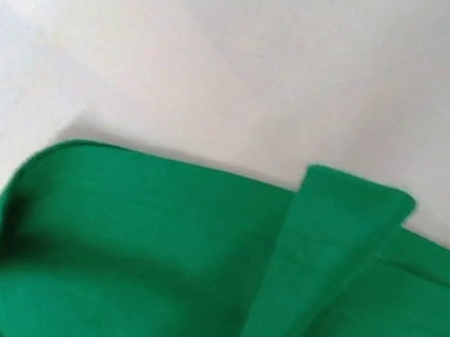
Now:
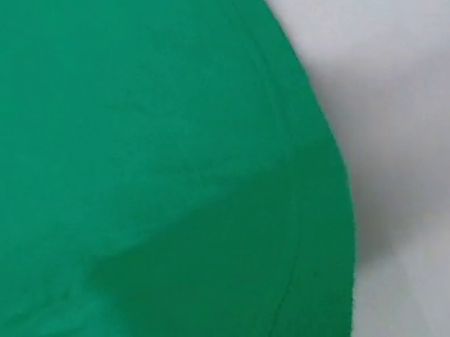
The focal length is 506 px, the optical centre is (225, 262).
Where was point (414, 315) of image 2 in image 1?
out of view
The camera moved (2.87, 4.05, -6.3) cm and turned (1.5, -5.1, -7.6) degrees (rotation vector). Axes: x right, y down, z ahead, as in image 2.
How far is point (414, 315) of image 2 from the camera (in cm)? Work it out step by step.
In image 1: out of view, so can't triangulate
Depth ≈ 19.9 cm
